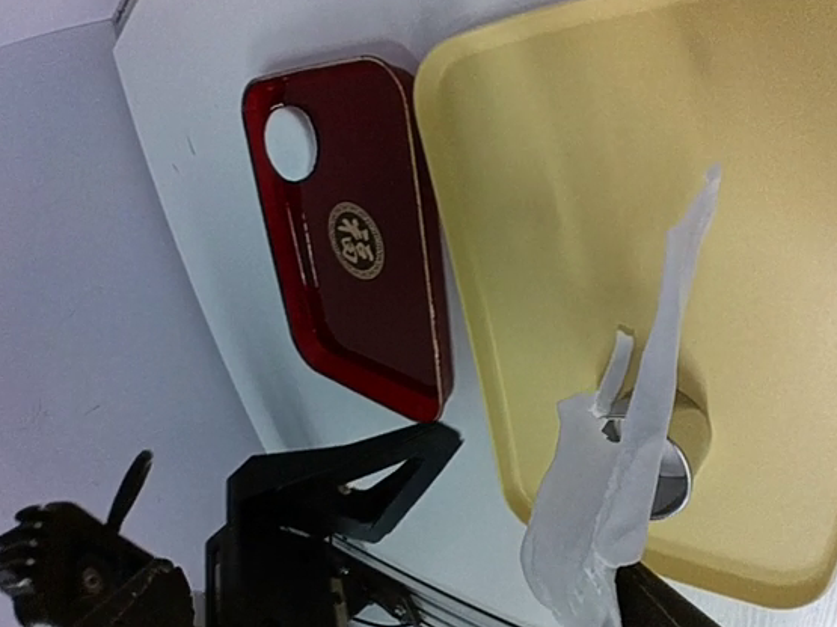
With the gripper at the image centre, which of its sides is less likely to bump the yellow board at 576,119, left or right? -> left
Which vertical rule-of-thirds line is the yellow board at 576,119 nearer to: right or left? -> right
